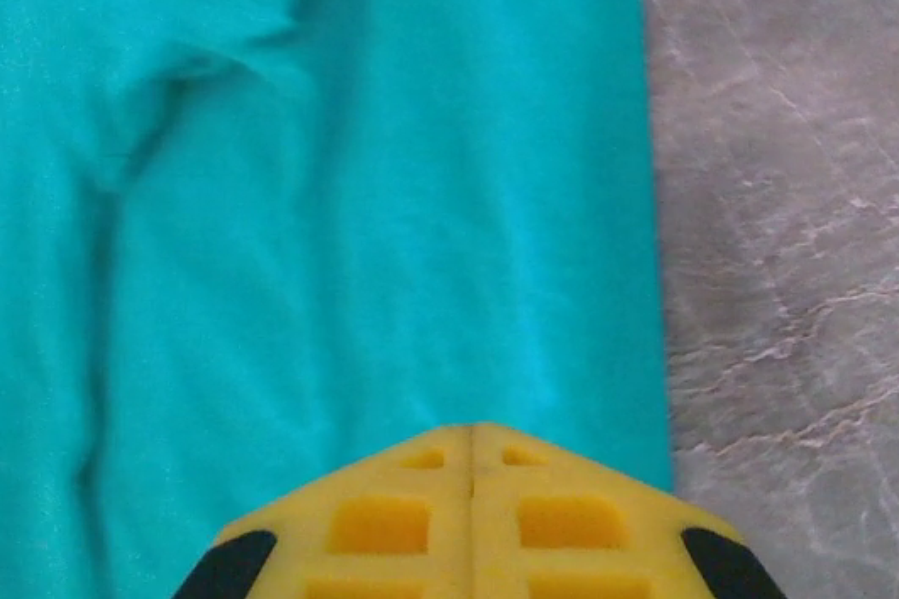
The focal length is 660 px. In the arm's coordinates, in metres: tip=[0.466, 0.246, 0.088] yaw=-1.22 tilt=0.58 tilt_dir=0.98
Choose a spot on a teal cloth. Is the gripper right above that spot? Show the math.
Teal cloth: pixel (288, 154)
Spot straight below the gripper: (570, 366)
Error right in the image ≈ -0.074 m
Error up in the image ≈ 0.049 m
Image right, in the arm's axes = (cos(yaw), sin(yaw)) = (cos(-1.22), sin(-1.22)) = (0.344, -0.939)
Image up, in the arm's axes = (-sin(yaw), cos(yaw)) = (0.939, 0.344)
Move = error right × image right + error up × image up = -0.074 × (0.344, -0.939) + 0.049 × (0.939, 0.344) = (0.021, 0.086) m
Goal = tip + move = (0.466, 0.246) + (0.021, 0.086) = (0.487, 0.332) m
Length of the move = √(0.021² + 0.086²) = 0.089 m
Lined up (within 0.02 m)? 0.089 ≥ 0.02, so no
